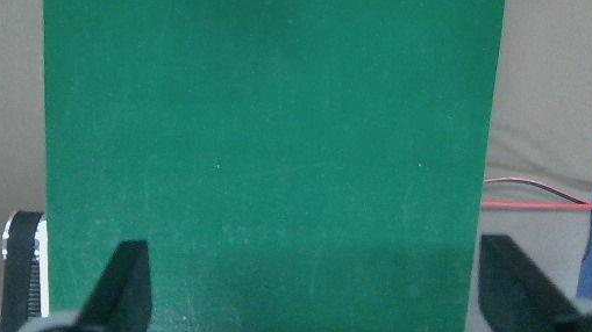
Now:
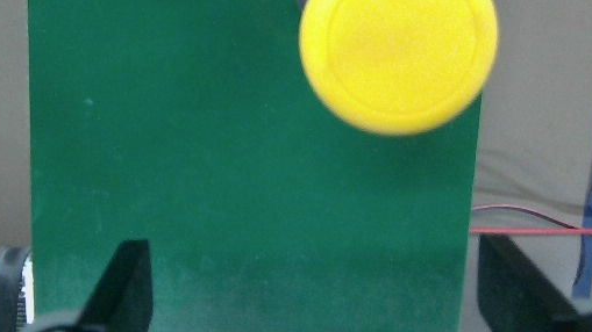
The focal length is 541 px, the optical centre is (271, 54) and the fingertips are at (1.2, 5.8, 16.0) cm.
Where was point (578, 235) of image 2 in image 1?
[588, 210]
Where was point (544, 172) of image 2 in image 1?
[555, 148]
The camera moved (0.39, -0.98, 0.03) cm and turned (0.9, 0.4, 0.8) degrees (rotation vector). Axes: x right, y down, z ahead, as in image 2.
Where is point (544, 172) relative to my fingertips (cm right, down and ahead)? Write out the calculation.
Match in image 1: (555, 148)
Lens distortion: small
With the camera's turn undone = (555, 148) rotated by (-0.9, -0.4, -0.8) degrees = (552, 152)
Disparity in y = 152 - 172 = -20 px
Pixels from centre = 152 - 54 = 98 px
Depth = (focal length · move down - pixels from centre · move ahead) / disparity = (541 · (-0.98) - 98 · 0.03) / (-20) = (-530.18 - 2.94) / (-20) = -533.12 / (-20) = 26.7 cm
Right of the camera = (x - centre x) · depth / focal length = (544 - 271) · 26.7 / 541 = 13.5 cm
Down from the camera = (y - centre y) · depth / focal length = (172 - 54) · 26.7 / 541 = 5.8 cm
Offset = (right, down, depth) - fingertips = (13.5, 5.8, 26.7) - (1.2, 5.8, 16.0) = (12.3, 0.0, 10.7) cm
Between the fingers? no
